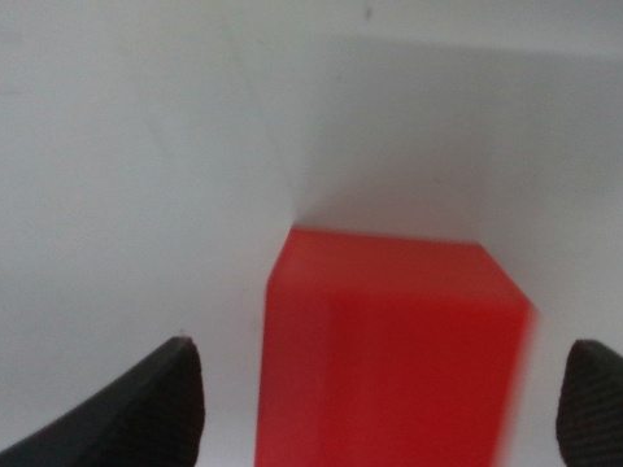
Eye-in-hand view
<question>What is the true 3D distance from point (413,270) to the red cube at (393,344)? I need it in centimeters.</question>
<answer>1.9 centimeters</answer>
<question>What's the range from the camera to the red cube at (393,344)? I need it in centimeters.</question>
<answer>11.4 centimeters</answer>
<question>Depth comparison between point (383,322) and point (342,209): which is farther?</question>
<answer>point (342,209)</answer>
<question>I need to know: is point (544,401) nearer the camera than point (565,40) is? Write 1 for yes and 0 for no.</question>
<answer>0</answer>
